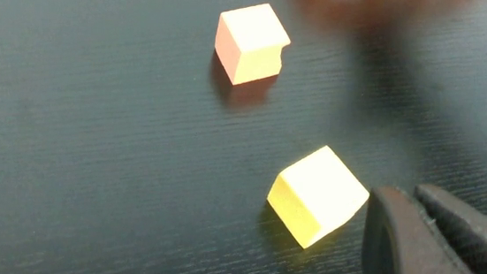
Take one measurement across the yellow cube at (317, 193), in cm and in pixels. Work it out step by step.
True size ≈ 5.0 cm
Opposite edges: (281, 220), (349, 170)
Size in the image = √((349 - 281)² + (220 - 170)²) = 84 px
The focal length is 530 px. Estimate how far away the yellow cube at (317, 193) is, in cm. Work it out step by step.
Depth = focal length × true size / size in the image = 530 × 5.0 / 84 = 31.5 cm
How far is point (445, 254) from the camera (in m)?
0.08
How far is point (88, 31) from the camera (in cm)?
39.8
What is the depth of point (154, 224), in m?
0.31
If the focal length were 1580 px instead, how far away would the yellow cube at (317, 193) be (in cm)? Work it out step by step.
Depth = focal length × true size / size in the image = 1580 × 5.0 / 84 = 94.0 cm
